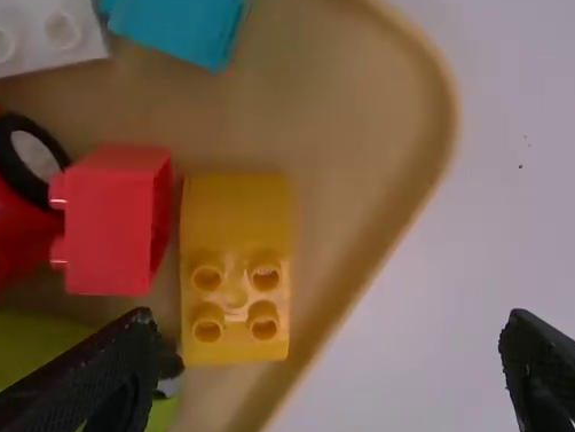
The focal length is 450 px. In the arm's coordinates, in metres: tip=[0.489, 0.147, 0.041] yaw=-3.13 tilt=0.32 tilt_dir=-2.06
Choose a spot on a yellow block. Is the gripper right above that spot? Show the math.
Yellow block: pixel (234, 214)
Going straight down, the gripper lands at: (301, 245)
Gap right in the picture ≈ -0.021 m
Gap up in the picture ≈ 0.016 m
Picture right, in the arm's axes = (cos(yaw), sin(yaw)) = (cos(-3.13), sin(-3.13)) = (-1.000, -0.012)
Picture up, in the arm's axes = (-sin(yaw), cos(yaw)) = (0.012, -1.000)
Move = gap right · picture right + gap up · picture up = -0.021 · (-1.000, -0.012) + 0.016 · (0.012, -1.000) = (0.021, -0.016) m
Target = tip + move = (0.489, 0.147) + (0.021, -0.016) = (0.510, 0.131) m
Length of the move = √(0.021² + (-0.016)²) = 0.026 m
Lined up (within 0.02 m)? 0.026 ≥ 0.02, so no
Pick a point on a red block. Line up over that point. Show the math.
Red block: pixel (115, 196)
Going straight down, the gripper lands at: (301, 245)
Gap right in the picture ≈ -0.048 m
Gap up in the picture ≈ 0.027 m
Picture right, in the arm's axes = (cos(yaw), sin(yaw)) = (cos(-3.13), sin(-3.13)) = (-1.000, -0.012)
Picture up, in the arm's axes = (-sin(yaw), cos(yaw)) = (0.012, -1.000)
Move = gap right · picture right + gap up · picture up = -0.048 · (-1.000, -0.012) + 0.027 · (0.012, -1.000) = (0.048, -0.026) m
Target = tip + move = (0.489, 0.147) + (0.048, -0.026) = (0.537, 0.121) m
Length of the move = √(0.048² + (-0.026)²) = 0.055 m
Lined up before the move (within 0.02 m)? 0.055 ≥ 0.02, so no
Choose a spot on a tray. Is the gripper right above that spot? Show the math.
Tray: pixel (336, 99)
Going straight down, the gripper lands at: (301, 245)
Gap right in the picture ≈ 0.012 m
Gap up in the picture ≈ 0.049 m
Picture right, in the arm's axes = (cos(yaw), sin(yaw)) = (cos(-3.13), sin(-3.13)) = (-1.000, -0.012)
Picture up, in the arm's axes = (-sin(yaw), cos(yaw)) = (0.012, -1.000)
Move = gap right · picture right + gap up · picture up = 0.012 · (-1.000, -0.012) + 0.049 · (0.012, -1.000) = (-0.011, -0.049) m
Target = tip + move = (0.489, 0.147) + (-0.011, -0.049) = (0.478, 0.098) m
Length of the move = √((-0.011)² + (-0.049)²) = 0.050 m
Lined up (within 0.02 m)? 0.050 ≥ 0.02, so no
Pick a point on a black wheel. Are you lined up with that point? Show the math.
Black wheel: pixel (25, 156)
Going straight down, the gripper lands at: (301, 245)
Gap right in the picture ≈ -0.071 m
Gap up in the picture ≈ 0.036 m
Picture right, in the arm's axes = (cos(yaw), sin(yaw)) = (cos(-3.13), sin(-3.13)) = (-1.000, -0.012)
Picture up, in the arm's axes = (-sin(yaw), cos(yaw)) = (0.012, -1.000)
Move = gap right · picture right + gap up · picture up = -0.071 · (-1.000, -0.012) + 0.036 · (0.012, -1.000) = (0.071, -0.035) m
Target = tip + move = (0.489, 0.147) + (0.071, -0.035) = (0.560, 0.112) m
Length of the move = √(0.071² + (-0.035)²) = 0.079 m
Lined up (within 0.02 m)? 0.079 ≥ 0.02, so no
